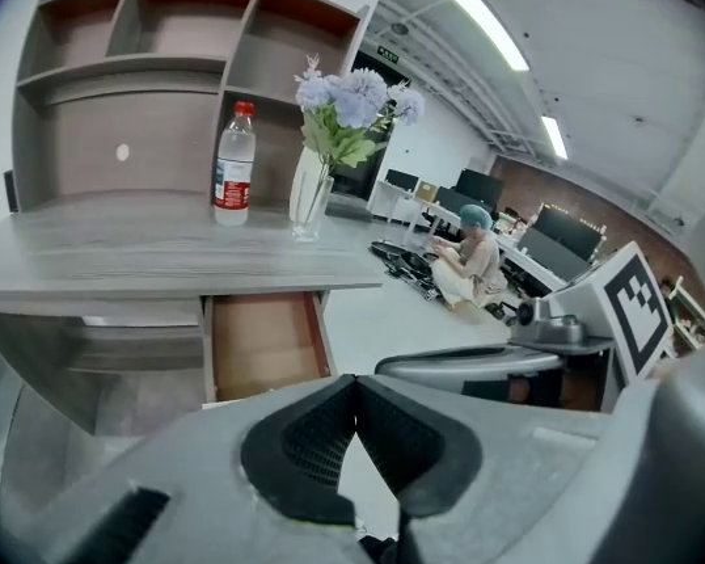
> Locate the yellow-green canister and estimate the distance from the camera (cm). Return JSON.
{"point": null, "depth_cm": null}
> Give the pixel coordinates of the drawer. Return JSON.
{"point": [262, 340]}
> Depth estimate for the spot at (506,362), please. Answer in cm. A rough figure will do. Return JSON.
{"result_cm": 8}
